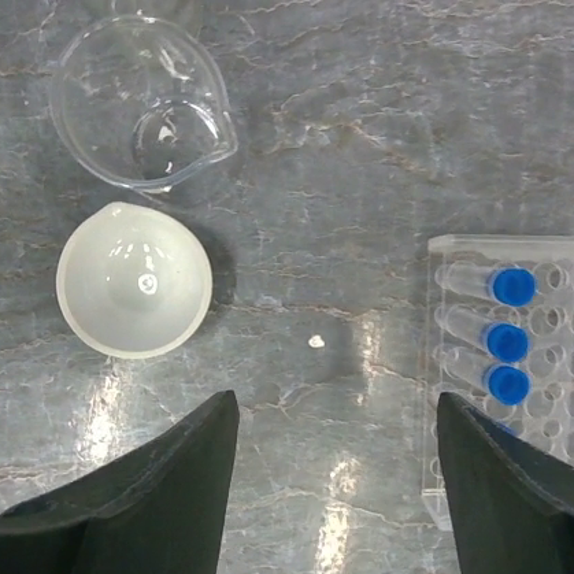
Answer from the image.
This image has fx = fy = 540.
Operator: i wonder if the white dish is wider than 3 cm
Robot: yes
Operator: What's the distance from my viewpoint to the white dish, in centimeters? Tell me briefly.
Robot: It's about 23.7 cm away.
